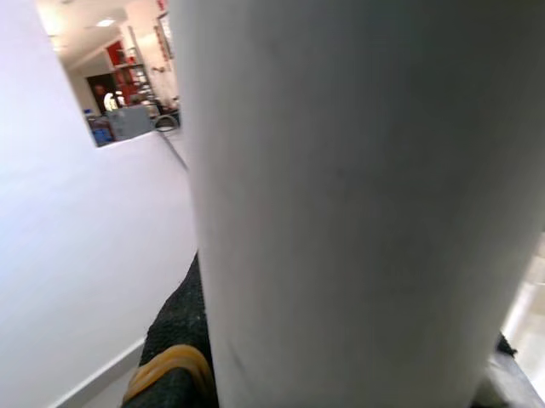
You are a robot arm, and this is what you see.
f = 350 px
Estimate the camera's range to the white table leg at x=358, y=205. I need it in millimetres. Just the number.

51

The spot at pixel x=513, y=363 is further than the spot at pixel x=431, y=22 by how much, in millimetres? Just the number.

23

Can you tell how far the spot at pixel x=352, y=342 is from the camera, in millimetres? Just the number.

59

Checking: how far is the spot at pixel x=350, y=319 from my camera right now, in millimetres? Just the number.

57

